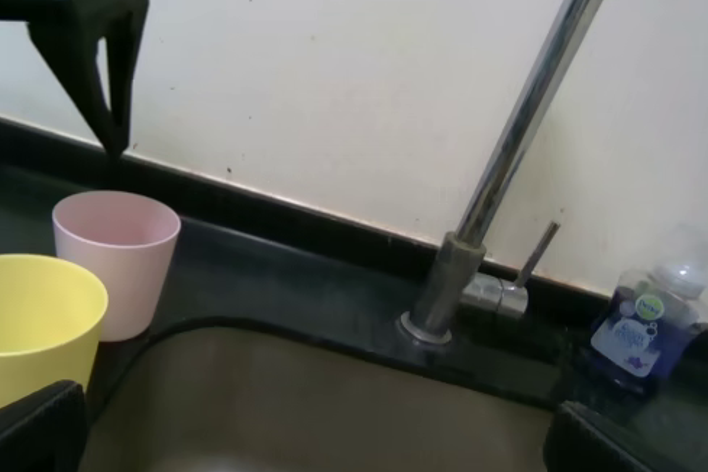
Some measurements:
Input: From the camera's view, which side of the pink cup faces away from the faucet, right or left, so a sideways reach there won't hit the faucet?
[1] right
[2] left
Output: 2
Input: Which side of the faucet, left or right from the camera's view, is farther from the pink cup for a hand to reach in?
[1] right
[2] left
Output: 1
